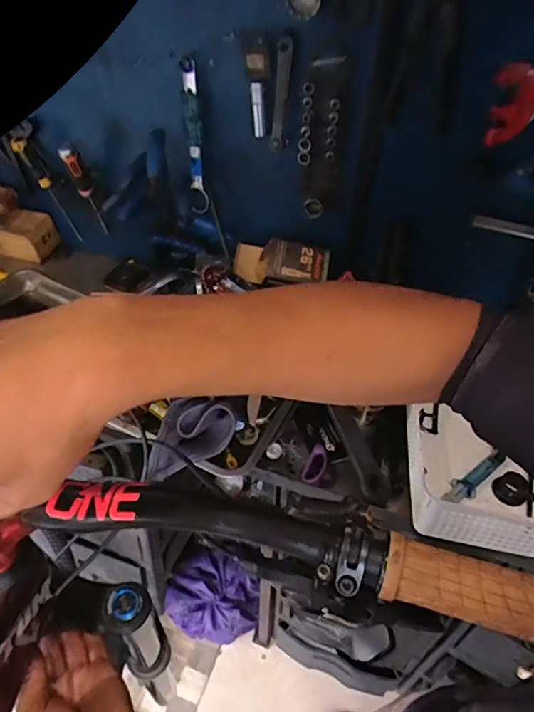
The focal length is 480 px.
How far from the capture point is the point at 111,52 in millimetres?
810

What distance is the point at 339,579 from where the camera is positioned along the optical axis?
0.873 ft

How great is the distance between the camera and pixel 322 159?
0.765 m

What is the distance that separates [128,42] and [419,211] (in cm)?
55.6

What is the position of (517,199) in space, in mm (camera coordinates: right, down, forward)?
(374, -233, 709)

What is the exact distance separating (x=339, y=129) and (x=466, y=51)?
19.5 cm

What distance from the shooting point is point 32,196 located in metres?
1.055

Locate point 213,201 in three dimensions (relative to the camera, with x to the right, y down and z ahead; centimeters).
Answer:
(-10.1, -29.0, 89.0)

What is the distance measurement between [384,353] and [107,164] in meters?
0.892

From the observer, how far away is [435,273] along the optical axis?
0.827 m

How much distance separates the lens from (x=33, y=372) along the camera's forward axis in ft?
0.665

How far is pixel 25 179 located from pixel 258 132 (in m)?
0.564

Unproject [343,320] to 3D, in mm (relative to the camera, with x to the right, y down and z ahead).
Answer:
(42, -20, 258)

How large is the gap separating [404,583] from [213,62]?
0.781m

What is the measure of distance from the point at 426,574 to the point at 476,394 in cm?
10.4

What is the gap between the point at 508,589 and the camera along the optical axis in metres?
0.248

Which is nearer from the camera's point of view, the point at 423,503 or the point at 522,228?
the point at 423,503

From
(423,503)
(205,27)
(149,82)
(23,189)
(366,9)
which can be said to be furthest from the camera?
(23,189)

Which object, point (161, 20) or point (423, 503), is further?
point (161, 20)

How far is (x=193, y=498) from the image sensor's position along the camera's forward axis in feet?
0.980

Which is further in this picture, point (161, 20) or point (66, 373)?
point (161, 20)

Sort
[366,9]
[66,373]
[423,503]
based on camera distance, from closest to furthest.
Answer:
1. [66,373]
2. [423,503]
3. [366,9]

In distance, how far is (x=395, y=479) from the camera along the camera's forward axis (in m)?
0.717
